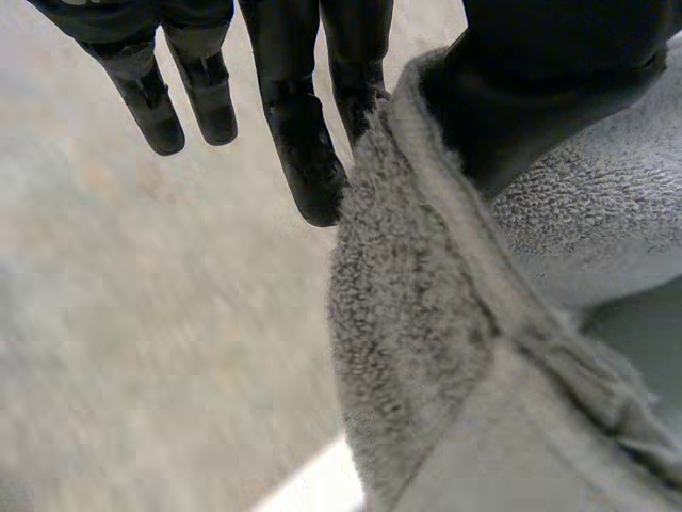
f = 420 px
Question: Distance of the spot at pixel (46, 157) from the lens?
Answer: Depth: 19.2 in.

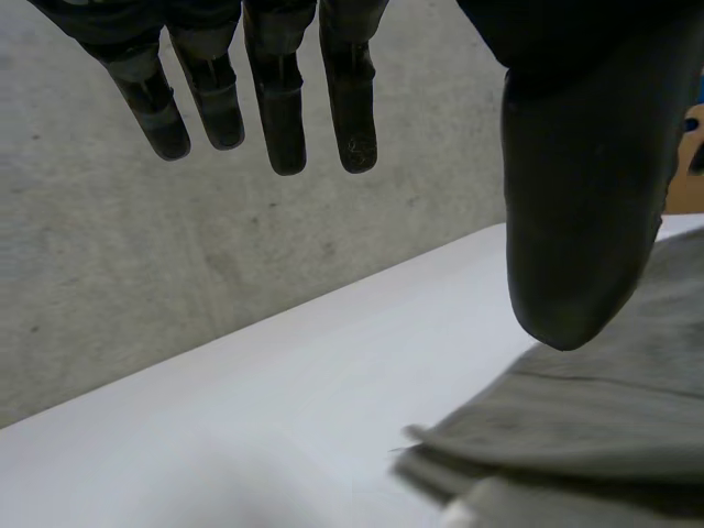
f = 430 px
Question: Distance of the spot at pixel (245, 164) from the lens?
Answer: Depth: 25.9 in.

